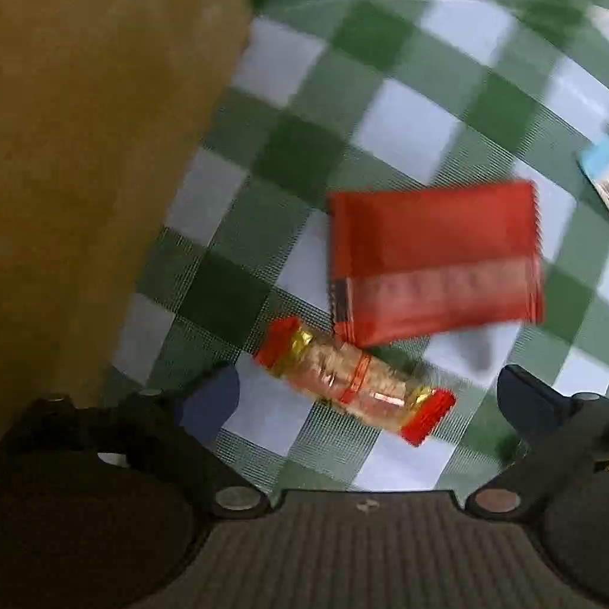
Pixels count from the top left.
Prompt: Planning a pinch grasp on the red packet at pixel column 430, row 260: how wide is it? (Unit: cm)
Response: 5.0 cm

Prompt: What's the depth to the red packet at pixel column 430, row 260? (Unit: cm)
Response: 15.0 cm

